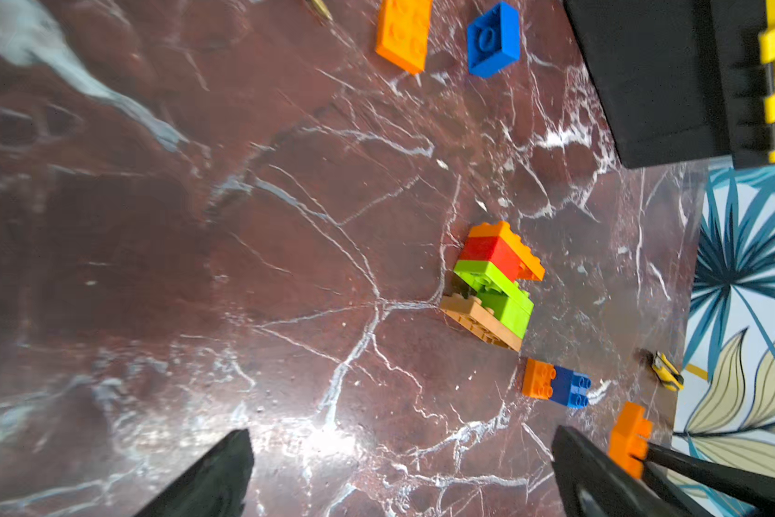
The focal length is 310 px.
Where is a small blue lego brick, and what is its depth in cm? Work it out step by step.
Pixel: (493, 32)
Edge pixels: (467, 40), (519, 39)
Size in pixels = sqrt((519 - 467)**2 + (40 - 39)**2) = 52 px
Real size ~ 3.8 cm
Depth = focal length * real size / size in pixels = 310 * 3.8 / 52 = 22.7 cm
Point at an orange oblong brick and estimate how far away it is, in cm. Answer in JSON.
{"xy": [629, 447], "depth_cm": 17.7}
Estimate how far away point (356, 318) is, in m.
0.191
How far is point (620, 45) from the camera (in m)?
0.308
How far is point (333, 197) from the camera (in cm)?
18.0
